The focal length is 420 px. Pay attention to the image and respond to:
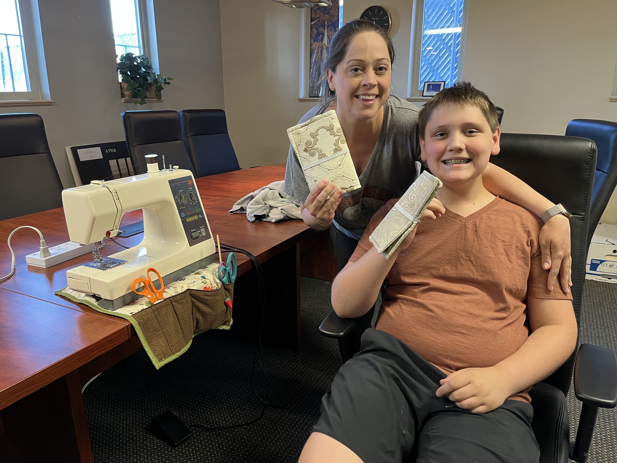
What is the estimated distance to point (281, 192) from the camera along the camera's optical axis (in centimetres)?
187

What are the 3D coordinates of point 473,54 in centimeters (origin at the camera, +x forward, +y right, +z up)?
(406, 158, 170)

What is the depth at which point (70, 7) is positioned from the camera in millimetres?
3613

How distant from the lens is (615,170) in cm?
151

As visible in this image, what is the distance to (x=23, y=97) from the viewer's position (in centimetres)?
351

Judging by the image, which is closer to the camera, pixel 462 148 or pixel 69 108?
pixel 462 148

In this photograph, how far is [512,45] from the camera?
12.8 feet

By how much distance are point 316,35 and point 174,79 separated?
1.71 metres

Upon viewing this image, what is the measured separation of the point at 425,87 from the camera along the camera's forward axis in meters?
4.37

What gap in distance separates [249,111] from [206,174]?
8.78ft

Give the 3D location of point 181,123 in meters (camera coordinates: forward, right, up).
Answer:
(2.89, -0.87, 0.74)

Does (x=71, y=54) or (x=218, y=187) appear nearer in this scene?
(x=218, y=187)

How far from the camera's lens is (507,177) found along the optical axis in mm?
1103

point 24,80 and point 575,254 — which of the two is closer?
point 575,254

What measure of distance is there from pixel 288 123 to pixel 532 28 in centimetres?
273

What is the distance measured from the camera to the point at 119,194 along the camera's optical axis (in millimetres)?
970

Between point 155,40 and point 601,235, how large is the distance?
4.50 meters

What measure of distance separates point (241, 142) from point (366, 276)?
490 cm

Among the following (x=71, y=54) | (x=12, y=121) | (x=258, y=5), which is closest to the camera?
(x=12, y=121)

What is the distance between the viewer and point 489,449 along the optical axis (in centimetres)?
80

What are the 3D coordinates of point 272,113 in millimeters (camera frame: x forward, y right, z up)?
(5320, -459, 1483)

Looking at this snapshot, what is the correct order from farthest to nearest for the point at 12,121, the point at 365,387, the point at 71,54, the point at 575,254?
1. the point at 71,54
2. the point at 12,121
3. the point at 575,254
4. the point at 365,387

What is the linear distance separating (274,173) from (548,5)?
9.73 feet
